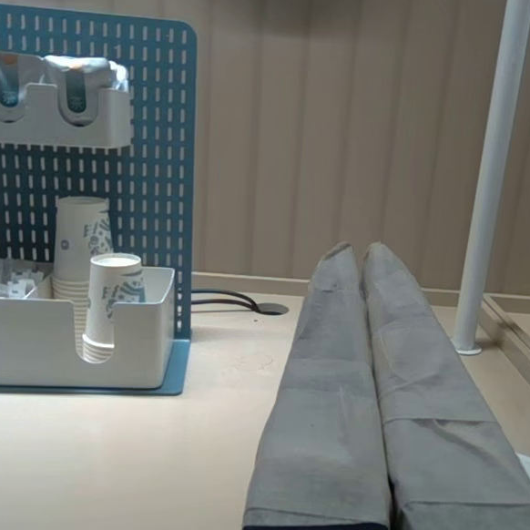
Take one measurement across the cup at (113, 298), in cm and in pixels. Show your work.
True size ≈ 5.5 cm
Opposite edges: (89, 297), (143, 301)
Size in pixels = √((143 - 89)² + (301 - 297)²) = 54 px
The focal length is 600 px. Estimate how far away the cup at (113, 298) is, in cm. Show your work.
Depth = focal length × true size / size in pixels = 600 × 5.5 / 54 = 61.1 cm
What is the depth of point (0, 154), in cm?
69.0
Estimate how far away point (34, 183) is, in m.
0.704
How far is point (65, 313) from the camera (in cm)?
61.1
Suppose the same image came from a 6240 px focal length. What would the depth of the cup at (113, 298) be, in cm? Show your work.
Depth = focal length × true size / size in pixels = 6240 × 5.5 / 54 = 635.6 cm
